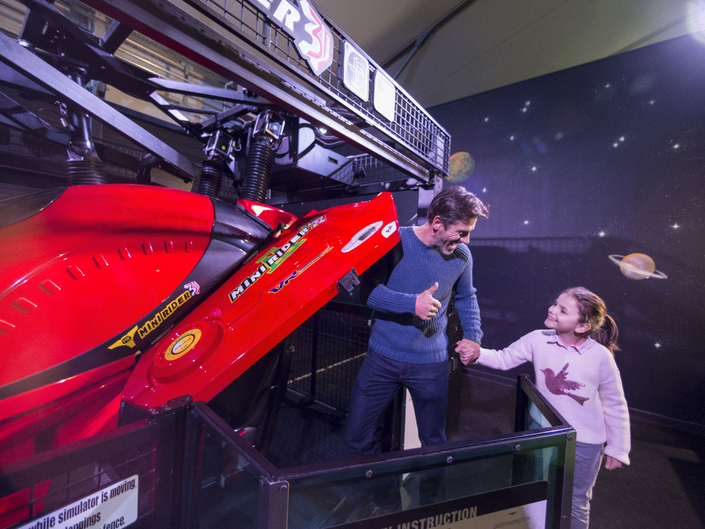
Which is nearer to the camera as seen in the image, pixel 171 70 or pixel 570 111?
pixel 570 111

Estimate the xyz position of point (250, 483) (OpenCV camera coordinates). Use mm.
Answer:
(-159, 339, 454)

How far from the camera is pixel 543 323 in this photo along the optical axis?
255 centimetres

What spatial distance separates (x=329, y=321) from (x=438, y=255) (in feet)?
2.87

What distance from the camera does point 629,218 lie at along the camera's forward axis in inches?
89.4

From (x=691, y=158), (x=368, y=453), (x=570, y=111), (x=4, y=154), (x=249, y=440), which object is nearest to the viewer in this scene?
(x=249, y=440)

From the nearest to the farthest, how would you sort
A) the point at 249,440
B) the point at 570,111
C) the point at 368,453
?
the point at 249,440 < the point at 368,453 < the point at 570,111

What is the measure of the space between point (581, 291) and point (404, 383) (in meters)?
0.81

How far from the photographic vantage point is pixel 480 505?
19.8 inches

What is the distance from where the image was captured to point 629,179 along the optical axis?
227 cm

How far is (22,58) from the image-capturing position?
749 mm

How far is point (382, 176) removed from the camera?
217 cm

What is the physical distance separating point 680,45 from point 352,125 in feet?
8.92

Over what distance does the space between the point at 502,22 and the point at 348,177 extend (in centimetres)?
159

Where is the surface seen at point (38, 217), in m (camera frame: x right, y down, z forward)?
(-0.68, -0.10, 0.63)

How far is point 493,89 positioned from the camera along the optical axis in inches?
109

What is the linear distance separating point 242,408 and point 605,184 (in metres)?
2.99

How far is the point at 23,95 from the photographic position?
4.09 feet

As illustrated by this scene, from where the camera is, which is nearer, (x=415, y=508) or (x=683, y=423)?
(x=415, y=508)

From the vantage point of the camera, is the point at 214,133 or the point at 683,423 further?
the point at 683,423

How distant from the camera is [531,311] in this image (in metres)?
2.61

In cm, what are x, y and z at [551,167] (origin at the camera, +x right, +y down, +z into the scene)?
(174, -85, 256)

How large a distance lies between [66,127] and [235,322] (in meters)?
1.01
